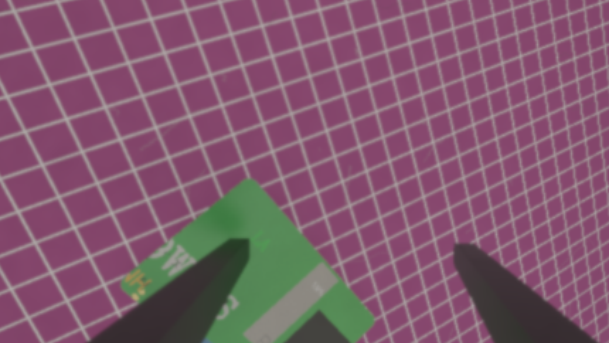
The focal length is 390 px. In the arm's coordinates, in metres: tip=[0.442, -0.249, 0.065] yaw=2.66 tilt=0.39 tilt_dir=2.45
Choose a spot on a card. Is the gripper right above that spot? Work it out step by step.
Card: at (268, 305)
Going straight down, the gripper lands at: (329, 222)
Gap right in the picture ≈ -0.025 m
Gap up in the picture ≈ -0.029 m
Picture right, in the arm's axes = (cos(yaw), sin(yaw)) = (cos(2.66), sin(2.66)) = (-0.886, 0.463)
Picture up, in the arm's axes = (-sin(yaw), cos(yaw)) = (-0.463, -0.886)
Move = gap right * picture right + gap up * picture up = -0.025 * (-0.886, 0.463) + (-0.029) * (-0.463, -0.886) = (0.036, 0.014) m
Goal = tip + move = (0.442, -0.249) + (0.036, 0.014) = (0.478, -0.235) m
Distance to move = sqrt(0.036^2 + 0.014^2) = 0.039 m
Lined up (within 0.02 m)? 0.039 >= 0.02, so no
